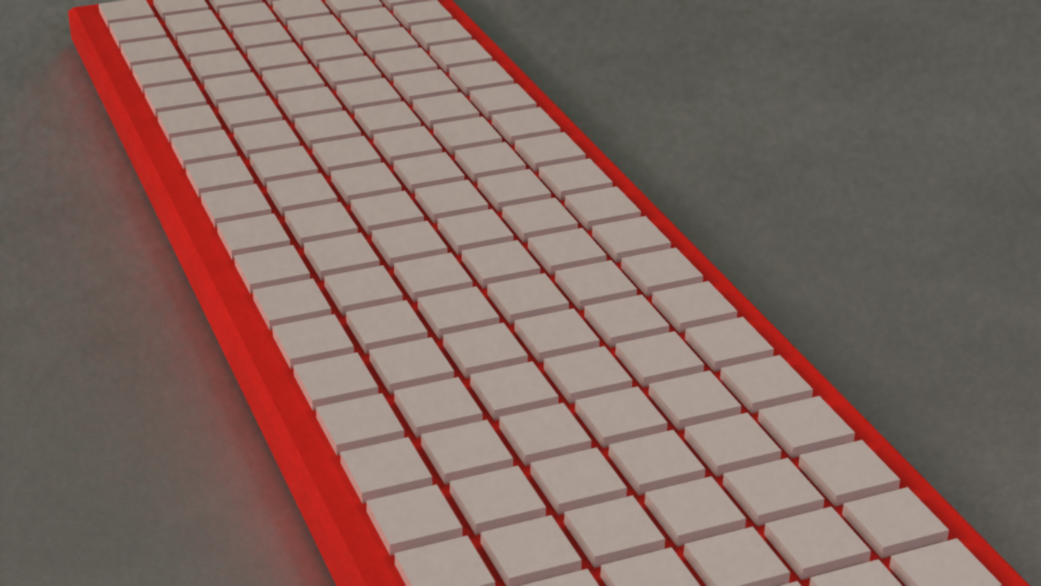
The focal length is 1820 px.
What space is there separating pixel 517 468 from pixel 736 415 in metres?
0.055

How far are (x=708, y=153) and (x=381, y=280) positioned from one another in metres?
0.147

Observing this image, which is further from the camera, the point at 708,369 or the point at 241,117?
the point at 241,117

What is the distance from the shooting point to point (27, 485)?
42.0cm

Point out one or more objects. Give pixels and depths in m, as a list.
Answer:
- keyboard (488, 320): 0.453 m

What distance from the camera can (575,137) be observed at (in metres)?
0.550

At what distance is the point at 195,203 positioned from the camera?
51.1 centimetres

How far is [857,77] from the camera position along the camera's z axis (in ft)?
2.047

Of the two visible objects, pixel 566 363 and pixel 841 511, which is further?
pixel 566 363

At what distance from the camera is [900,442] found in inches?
17.25

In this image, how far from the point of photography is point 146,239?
1.711 feet

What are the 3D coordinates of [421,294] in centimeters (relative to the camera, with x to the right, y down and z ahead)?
(-2.5, 0.0, 46.5)

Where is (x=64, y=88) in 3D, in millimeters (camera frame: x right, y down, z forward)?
(-153, -69, 611)

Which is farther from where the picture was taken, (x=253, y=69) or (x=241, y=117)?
(x=253, y=69)

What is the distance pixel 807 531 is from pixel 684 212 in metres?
0.174

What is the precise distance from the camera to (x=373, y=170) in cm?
52.3

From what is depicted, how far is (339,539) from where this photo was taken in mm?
383

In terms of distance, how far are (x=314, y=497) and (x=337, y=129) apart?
177 millimetres
